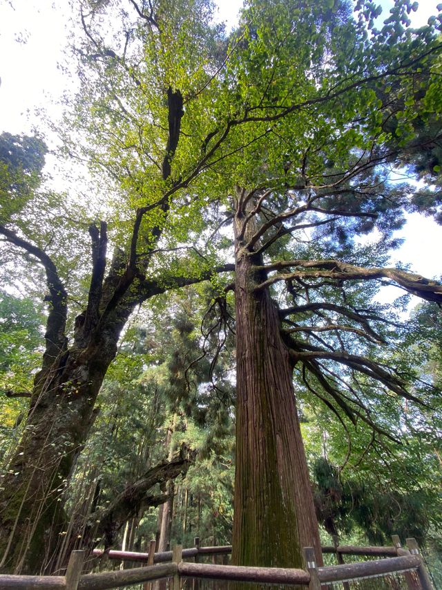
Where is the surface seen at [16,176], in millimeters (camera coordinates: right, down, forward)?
(-3921, -2261, 4965)

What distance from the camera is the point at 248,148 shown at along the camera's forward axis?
3.54 meters

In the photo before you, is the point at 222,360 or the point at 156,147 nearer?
the point at 156,147

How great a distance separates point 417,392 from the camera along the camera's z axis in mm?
3396

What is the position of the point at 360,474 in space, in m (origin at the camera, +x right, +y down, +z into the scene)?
(2.24, 2.86, 4.15)

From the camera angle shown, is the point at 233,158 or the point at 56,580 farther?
the point at 233,158

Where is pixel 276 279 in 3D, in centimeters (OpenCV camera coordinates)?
(67, -19, 311)

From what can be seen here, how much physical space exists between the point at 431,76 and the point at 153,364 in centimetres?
965

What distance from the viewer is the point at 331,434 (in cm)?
555

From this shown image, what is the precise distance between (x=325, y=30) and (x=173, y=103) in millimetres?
1702

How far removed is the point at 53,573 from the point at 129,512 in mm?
864

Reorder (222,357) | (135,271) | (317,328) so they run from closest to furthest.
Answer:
(317,328) → (135,271) → (222,357)

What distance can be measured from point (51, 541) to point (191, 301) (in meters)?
6.66

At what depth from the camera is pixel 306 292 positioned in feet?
13.6

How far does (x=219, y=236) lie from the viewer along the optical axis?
22.5ft

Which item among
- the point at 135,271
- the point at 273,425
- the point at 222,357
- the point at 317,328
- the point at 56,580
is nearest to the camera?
the point at 56,580

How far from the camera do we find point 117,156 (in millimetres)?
4602

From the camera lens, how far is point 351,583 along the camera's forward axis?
2.45 meters

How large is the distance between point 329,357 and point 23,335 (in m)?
7.65

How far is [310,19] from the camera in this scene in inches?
100

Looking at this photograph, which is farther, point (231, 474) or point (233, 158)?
point (231, 474)

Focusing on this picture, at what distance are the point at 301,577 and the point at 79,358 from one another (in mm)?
3288

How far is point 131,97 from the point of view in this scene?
4.02m
